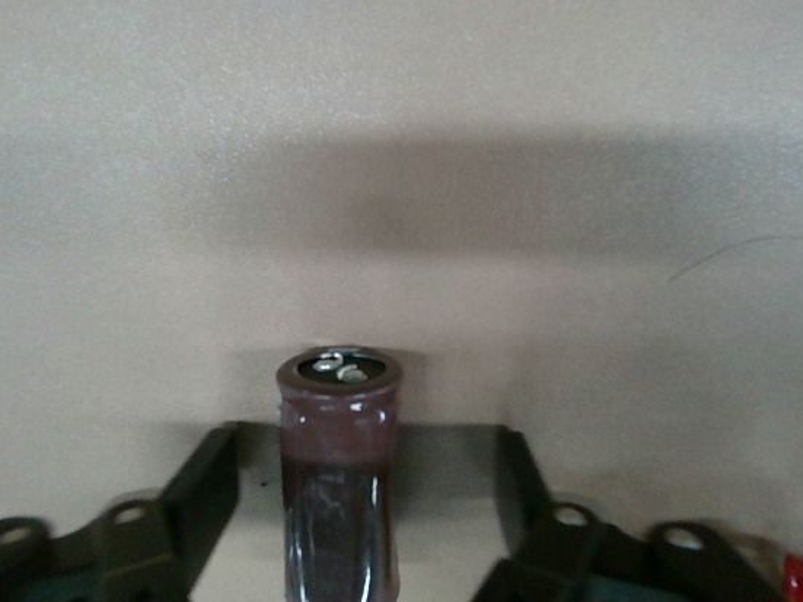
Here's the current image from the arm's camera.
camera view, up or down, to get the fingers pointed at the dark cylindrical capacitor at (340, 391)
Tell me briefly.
That's a move up.
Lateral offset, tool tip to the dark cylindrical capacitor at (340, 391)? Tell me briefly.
Should be 3 mm to the left.
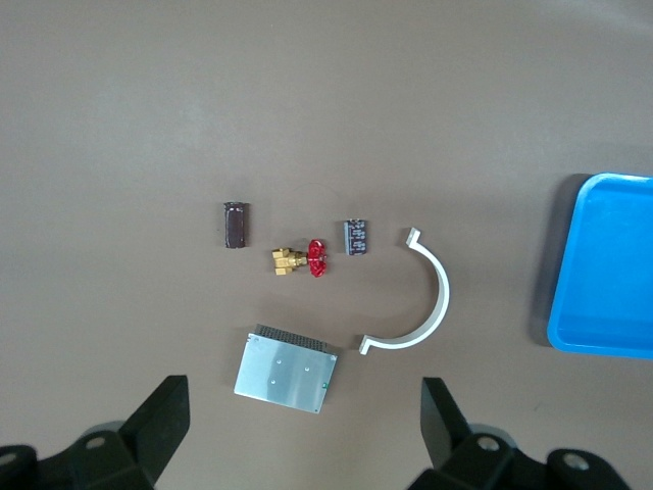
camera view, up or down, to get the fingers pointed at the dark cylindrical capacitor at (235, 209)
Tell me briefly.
That's a move up.
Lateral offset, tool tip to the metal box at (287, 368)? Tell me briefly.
Should be 52 mm to the left.
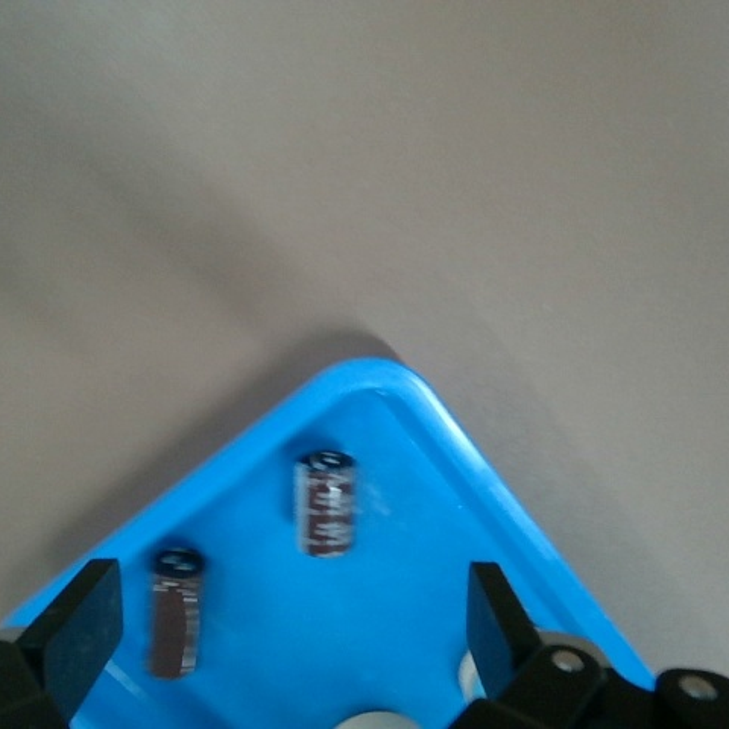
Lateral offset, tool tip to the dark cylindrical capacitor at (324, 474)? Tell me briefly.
Should be 7 mm to the right.
